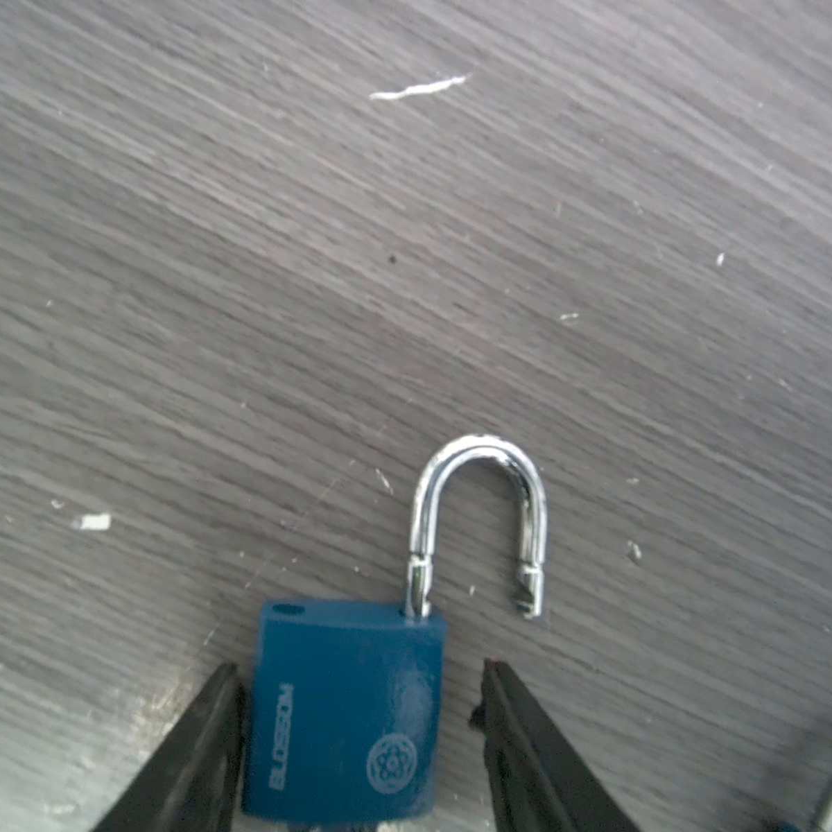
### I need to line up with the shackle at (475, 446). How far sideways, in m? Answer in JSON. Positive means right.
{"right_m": 0.026}

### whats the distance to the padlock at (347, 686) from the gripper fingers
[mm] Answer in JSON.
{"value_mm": 11}

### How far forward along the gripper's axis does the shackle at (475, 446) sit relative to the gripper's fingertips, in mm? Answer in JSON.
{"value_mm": 30}

